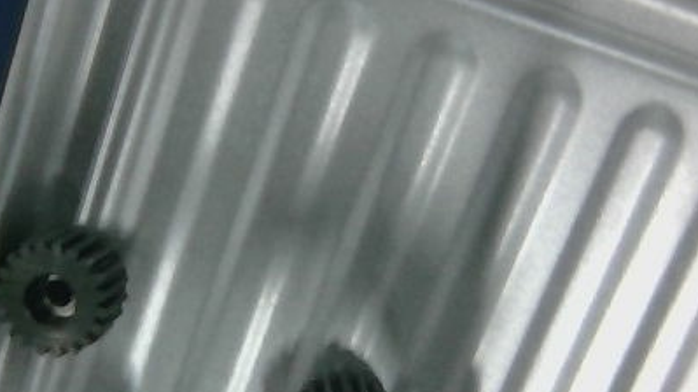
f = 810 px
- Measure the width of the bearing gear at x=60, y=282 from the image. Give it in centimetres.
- 2.1 centimetres.
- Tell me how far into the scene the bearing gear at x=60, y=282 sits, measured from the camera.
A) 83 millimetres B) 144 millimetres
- B)
